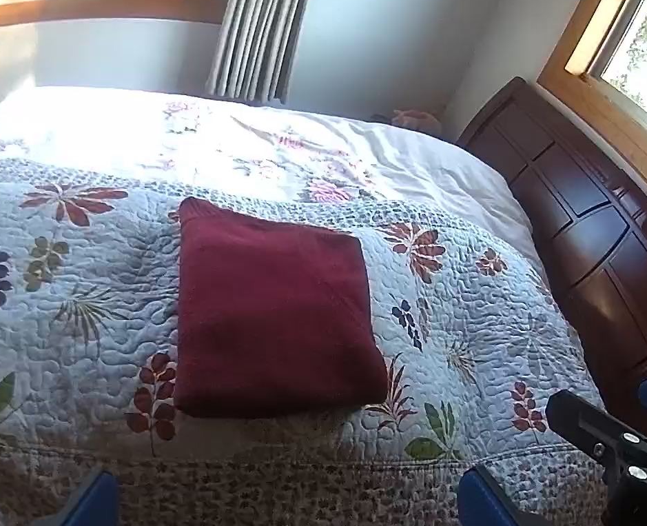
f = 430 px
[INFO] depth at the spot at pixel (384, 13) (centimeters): 193.5
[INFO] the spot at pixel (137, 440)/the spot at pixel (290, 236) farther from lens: spot at pixel (290, 236)
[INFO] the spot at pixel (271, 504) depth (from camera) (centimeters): 46.5
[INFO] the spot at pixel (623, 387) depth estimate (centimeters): 95.3
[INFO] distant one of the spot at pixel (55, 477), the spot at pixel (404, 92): spot at pixel (404, 92)
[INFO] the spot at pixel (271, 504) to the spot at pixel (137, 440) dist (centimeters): 19.1
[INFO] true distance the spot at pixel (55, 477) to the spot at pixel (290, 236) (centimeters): 43.0
